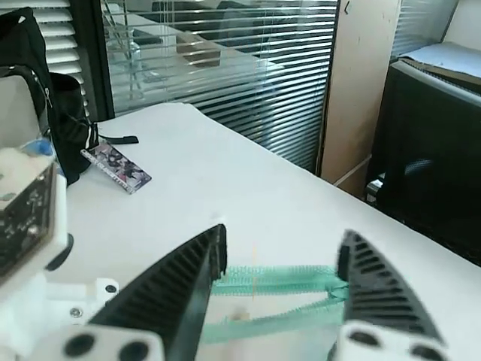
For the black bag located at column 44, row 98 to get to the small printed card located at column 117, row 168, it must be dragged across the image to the right.
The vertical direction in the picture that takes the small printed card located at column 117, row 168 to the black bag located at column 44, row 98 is up.
